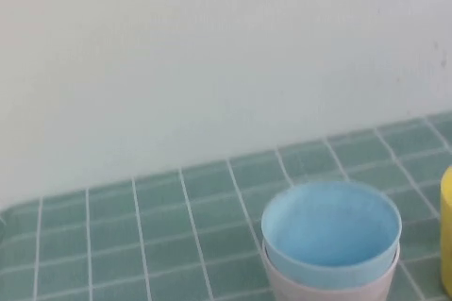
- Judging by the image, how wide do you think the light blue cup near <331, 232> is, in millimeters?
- ~78 mm.
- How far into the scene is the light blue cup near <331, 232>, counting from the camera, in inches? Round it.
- ~15 in.
